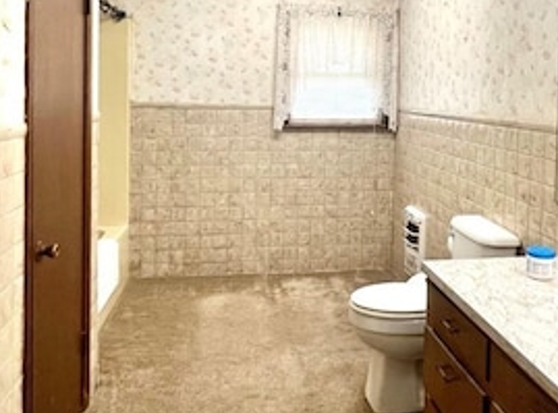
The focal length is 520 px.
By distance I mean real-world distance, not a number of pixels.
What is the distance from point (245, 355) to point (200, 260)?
123 cm

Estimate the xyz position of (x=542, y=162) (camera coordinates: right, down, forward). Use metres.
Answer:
(1.08, -0.18, 2.04)

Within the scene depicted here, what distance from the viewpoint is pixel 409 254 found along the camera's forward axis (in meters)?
3.51

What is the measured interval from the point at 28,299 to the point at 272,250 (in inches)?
94.3

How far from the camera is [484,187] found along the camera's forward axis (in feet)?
8.40

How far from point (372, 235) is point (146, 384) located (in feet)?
6.60

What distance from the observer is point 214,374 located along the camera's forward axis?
281 cm

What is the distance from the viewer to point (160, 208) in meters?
3.97

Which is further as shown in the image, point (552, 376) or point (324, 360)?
point (324, 360)

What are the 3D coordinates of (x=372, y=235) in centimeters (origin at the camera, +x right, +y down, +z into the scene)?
(74, 19, 410)

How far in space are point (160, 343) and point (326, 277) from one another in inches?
54.7

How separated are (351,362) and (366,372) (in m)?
0.11

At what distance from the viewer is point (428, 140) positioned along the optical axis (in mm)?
3295

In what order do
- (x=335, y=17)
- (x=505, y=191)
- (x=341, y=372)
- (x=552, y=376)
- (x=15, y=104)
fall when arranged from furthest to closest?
1. (x=335, y=17)
2. (x=341, y=372)
3. (x=505, y=191)
4. (x=15, y=104)
5. (x=552, y=376)

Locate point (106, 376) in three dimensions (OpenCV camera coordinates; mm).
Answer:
(-811, 774, 2818)

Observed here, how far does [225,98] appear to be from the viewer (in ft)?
12.5

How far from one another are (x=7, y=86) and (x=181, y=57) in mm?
2332

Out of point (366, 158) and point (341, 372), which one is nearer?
point (341, 372)

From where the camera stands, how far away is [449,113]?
295 centimetres

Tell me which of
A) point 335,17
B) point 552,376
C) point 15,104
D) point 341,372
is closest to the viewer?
point 552,376

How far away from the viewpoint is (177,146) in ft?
12.7

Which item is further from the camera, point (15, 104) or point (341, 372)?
point (341, 372)

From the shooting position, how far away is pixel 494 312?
153 cm
